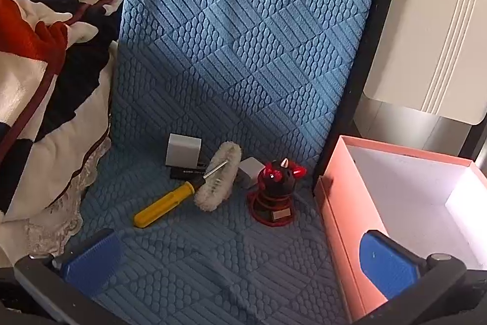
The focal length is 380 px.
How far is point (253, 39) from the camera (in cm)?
53.2
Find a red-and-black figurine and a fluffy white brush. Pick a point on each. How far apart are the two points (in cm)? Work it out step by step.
Red-and-black figurine: at (274, 195), depth ≈ 54.3 cm
Fluffy white brush: at (220, 175), depth ≈ 54.0 cm
Offset in the image plane ≈ 8.5 cm
Depth offset = 54.3 - 54.0 = 0.3 cm
Straight-line distance = √(offset in the image plane² + depth offset²) = √(8.5² + 0.3²) = 8.5 cm
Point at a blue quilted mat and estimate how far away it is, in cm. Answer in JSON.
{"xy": [202, 257], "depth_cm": 45.8}
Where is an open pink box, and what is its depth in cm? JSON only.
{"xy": [346, 222], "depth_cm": 50.4}
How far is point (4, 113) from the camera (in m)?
0.308
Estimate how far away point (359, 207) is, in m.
0.474
